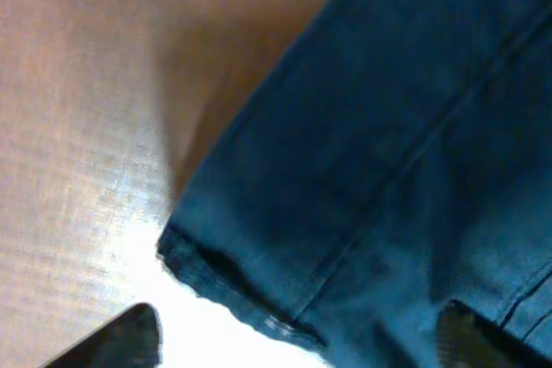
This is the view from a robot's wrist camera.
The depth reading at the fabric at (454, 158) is 10.7 centimetres.
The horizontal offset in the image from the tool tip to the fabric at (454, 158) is 4.1 centimetres right.
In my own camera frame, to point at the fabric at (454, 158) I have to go up.
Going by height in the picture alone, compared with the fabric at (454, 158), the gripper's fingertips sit lower.
